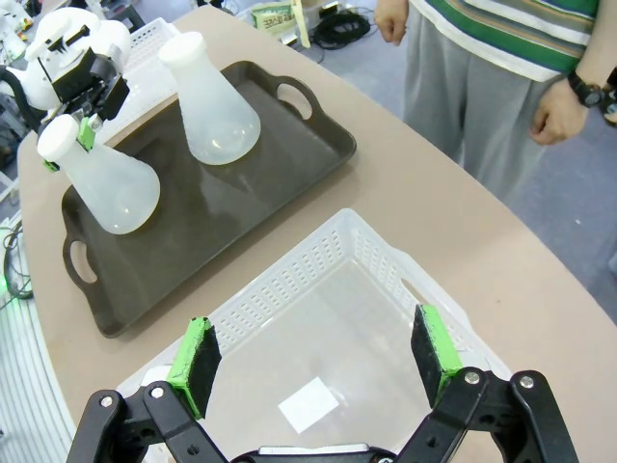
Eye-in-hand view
more remote of the spot at x=51, y=19 and the spot at x=588, y=249 ... The spot at x=588, y=249
farther-by the spot at x=545, y=227 vs the spot at x=460, y=24 ... 30 inches
range to the spot at x=58, y=101 ... 14 inches
range to the spot at x=326, y=237 ... 13 inches
the spot at x=351, y=160 camera depth ... 17 inches
distance from the spot at x=460, y=24 to the spot at x=51, y=19 ... 23 inches
